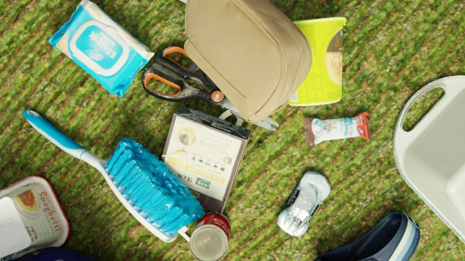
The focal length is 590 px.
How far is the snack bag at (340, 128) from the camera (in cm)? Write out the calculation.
Opposite edges: (304, 132), (369, 125)
Real size parallel to the image plane ≈ 10.0 cm
Apparent size = √((369 − 304)² + (132 − 125)²) = 65 px
Distance = focal length × real size ÷ apparent size = 590 × 10.0 ÷ 65 = 90.8 cm
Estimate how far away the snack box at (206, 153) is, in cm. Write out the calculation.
Opposite edges: (235, 124), (206, 210)
Real size parallel to the image plane ≈ 13.5 cm
Apparent size = √((235 − 206)² + (210 − 124)²) = 91 px
Distance = focal length × real size ÷ apparent size = 590 × 13.5 ÷ 91 = 87.5 cm
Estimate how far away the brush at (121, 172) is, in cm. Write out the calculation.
Opposite edges: (26, 109), (173, 239)
Real size parallel to the image plane ≈ 28.7 cm
Apparent size = √((173 − 26)² + (239 − 109)²) = 196 px
Distance = focal length × real size ÷ apparent size = 590 × 28.7 ÷ 196 = 86.4 cm
